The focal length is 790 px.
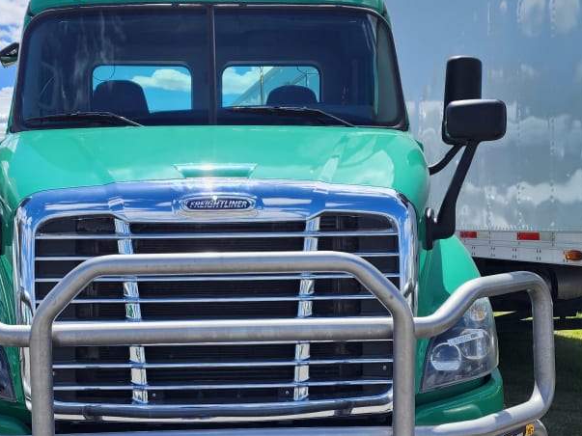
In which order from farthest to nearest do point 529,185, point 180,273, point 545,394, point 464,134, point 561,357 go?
point 561,357 → point 529,185 → point 464,134 → point 545,394 → point 180,273

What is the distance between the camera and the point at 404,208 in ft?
9.99

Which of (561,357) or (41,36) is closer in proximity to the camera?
(41,36)

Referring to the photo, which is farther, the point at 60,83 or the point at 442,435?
the point at 60,83

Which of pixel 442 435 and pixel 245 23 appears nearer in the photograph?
pixel 442 435

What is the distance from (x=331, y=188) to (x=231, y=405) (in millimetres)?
888

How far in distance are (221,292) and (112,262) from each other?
1.94 ft

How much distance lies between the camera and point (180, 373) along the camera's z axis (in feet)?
9.34

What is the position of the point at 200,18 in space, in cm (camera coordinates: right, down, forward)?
(-48, -103, 416)

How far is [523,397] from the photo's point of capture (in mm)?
6682

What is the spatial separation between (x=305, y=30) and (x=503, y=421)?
2.36 metres

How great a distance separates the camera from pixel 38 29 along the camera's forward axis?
408 cm

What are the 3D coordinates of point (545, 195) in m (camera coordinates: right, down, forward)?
(1.96, -0.17, 6.33)

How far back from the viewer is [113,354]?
9.18 feet

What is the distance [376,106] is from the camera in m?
4.17

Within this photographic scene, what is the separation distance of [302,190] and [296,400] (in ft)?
2.53

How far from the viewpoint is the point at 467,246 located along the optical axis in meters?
7.55

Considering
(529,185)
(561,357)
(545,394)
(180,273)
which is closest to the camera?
(180,273)

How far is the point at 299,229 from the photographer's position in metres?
2.95

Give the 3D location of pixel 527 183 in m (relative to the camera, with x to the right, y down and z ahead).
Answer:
(1.89, -0.27, 6.58)

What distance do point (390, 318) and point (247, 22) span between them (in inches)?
85.2

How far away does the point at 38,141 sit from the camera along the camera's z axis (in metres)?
3.56

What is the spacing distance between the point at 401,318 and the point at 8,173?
70.6 inches
